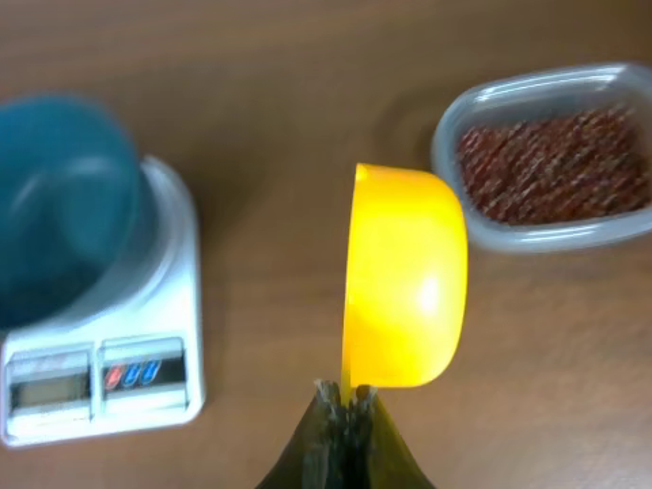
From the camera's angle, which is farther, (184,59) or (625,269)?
(184,59)

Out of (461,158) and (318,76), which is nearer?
(461,158)

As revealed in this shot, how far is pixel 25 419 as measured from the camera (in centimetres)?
34.0

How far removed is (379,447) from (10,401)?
38.2cm

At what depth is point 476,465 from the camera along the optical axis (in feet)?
0.974

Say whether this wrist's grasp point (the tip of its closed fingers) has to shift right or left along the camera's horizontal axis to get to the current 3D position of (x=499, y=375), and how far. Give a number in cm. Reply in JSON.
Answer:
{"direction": "right", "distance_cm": 12.0}

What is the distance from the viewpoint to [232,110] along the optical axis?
41.8 centimetres

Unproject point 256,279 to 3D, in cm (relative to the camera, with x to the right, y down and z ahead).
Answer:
(-5.6, 2.8, 36.3)

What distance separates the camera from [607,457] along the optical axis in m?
0.285

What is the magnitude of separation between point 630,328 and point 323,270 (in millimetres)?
233

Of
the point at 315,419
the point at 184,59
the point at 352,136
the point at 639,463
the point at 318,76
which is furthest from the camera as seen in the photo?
the point at 184,59

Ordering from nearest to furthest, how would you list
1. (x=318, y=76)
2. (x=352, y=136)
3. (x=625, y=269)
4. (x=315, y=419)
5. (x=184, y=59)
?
(x=315, y=419)
(x=625, y=269)
(x=352, y=136)
(x=318, y=76)
(x=184, y=59)

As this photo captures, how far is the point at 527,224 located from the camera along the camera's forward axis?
295mm

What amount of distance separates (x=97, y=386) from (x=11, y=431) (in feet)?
0.235

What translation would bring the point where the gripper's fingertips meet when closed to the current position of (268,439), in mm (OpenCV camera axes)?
(-47, 107, 229)

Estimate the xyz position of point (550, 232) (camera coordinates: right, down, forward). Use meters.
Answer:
(0.139, -0.007, 0.263)

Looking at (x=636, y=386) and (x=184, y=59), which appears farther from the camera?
(x=184, y=59)

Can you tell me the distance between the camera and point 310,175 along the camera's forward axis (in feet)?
1.262

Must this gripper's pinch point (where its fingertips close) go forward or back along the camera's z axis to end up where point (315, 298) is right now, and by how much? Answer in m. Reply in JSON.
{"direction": "forward", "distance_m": 0.256}

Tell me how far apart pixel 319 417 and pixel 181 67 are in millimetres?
445

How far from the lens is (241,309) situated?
1.173 ft

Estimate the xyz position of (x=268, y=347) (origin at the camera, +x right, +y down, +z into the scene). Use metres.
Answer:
(-0.044, 0.079, 0.345)

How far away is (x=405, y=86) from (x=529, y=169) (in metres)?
0.144

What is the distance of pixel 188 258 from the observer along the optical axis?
1.164 feet

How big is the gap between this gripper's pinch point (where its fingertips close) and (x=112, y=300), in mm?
254

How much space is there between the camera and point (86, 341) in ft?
1.132
